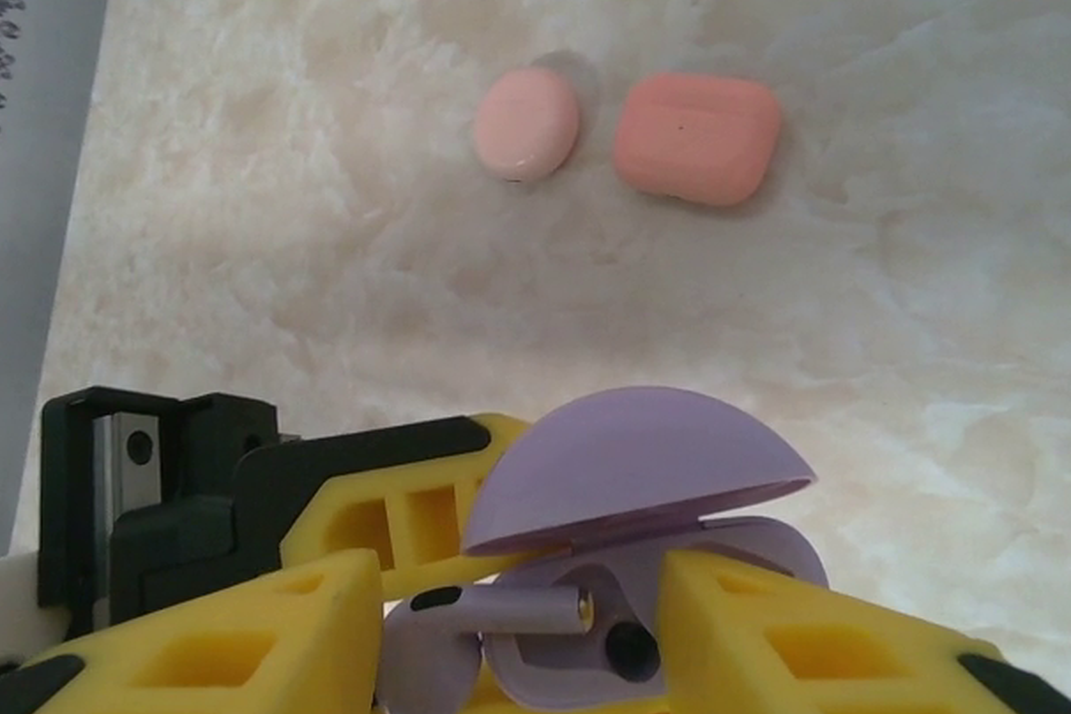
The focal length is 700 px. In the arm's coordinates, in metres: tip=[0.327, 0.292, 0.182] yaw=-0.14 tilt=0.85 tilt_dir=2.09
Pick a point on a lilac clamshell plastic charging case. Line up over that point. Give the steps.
Lilac clamshell plastic charging case: pixel (649, 463)
Spot straight below the gripper: (527, 581)
Offset right in the image ~ 0.019 m
Offset up in the image ~ 0.016 m
Image right, in the arm's axes = (cos(yaw), sin(yaw)) = (cos(-0.14), sin(-0.14)) = (0.990, -0.140)
Image up, in the arm's axes = (-sin(yaw), cos(yaw)) = (0.140, 0.990)
Move = offset right * image right + offset up * image up = 0.019 * (0.990, -0.140) + 0.016 * (0.140, 0.990) = (0.021, 0.013) m
Target = tip + move = (0.327, 0.292) + (0.021, 0.013) = (0.348, 0.305) m
Length of the move = sqrt(0.021**2 + 0.013**2) = 0.025 m
Lined up already (within 0.02 m)? 0.025 >= 0.02, so no
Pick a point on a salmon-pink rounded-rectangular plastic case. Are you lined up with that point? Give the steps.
Salmon-pink rounded-rectangular plastic case: pixel (698, 138)
Spot straight below the gripper: (527, 581)
Offset right in the image ~ -0.023 m, after correcting for the viewing angle (in raw pixels, the point is right of the landing spot)
Offset up in the image ~ 0.126 m
Image right, in the arm's axes = (cos(yaw), sin(yaw)) = (cos(-0.14), sin(-0.14)) = (0.990, -0.140)
Image up, in the arm's axes = (-sin(yaw), cos(yaw)) = (0.140, 0.990)
Move = offset right * image right + offset up * image up = -0.023 * (0.990, -0.140) + 0.126 * (0.140, 0.990) = (-0.005, 0.128) m
Target = tip + move = (0.327, 0.292) + (-0.005, 0.128) = (0.322, 0.420) m
Length of the move = sqrt((-0.005)**2 + 0.128**2) = 0.128 m
Lined up (within 0.02 m)? 0.128 >= 0.02, so no
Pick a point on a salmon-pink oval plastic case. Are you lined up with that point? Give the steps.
Salmon-pink oval plastic case: pixel (527, 122)
Spot straight below the gripper: (527, 581)
Offset right in the image ~ -0.095 m
Offset up in the image ~ 0.152 m
Image right, in the arm's axes = (cos(yaw), sin(yaw)) = (cos(-0.14), sin(-0.14)) = (0.990, -0.140)
Image up, in the arm's axes = (-sin(yaw), cos(yaw)) = (0.140, 0.990)
Move = offset right * image right + offset up * image up = -0.095 * (0.990, -0.140) + 0.152 * (0.140, 0.990) = (-0.073, 0.164) m
Target = tip + move = (0.327, 0.292) + (-0.073, 0.164) = (0.254, 0.456) m
Length of the move = sqrt((-0.073)**2 + 0.164**2) = 0.180 m
Lined up (within 0.02 m)? 0.180 >= 0.02, so no
